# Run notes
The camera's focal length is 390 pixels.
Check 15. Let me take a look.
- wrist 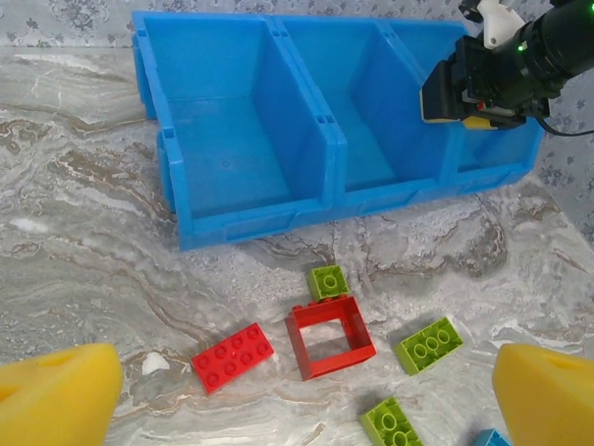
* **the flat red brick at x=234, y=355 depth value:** 0.327 m.
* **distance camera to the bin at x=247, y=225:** 0.355 m.
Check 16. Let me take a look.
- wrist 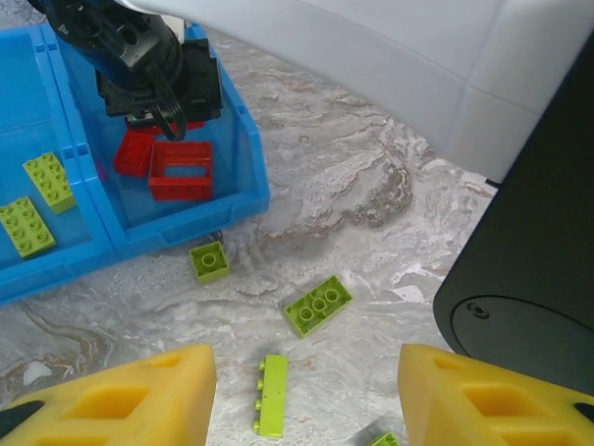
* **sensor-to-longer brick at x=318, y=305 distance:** 0.383 m.
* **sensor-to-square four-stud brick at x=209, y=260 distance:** 0.389 m.
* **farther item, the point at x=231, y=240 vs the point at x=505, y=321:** The point at x=231, y=240.
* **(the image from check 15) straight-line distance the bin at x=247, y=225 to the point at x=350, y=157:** 0.204 m.
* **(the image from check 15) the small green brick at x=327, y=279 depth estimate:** 0.388 m.
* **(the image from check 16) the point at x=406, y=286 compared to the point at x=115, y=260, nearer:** The point at x=115, y=260.
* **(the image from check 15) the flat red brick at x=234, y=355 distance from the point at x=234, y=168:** 0.212 m.
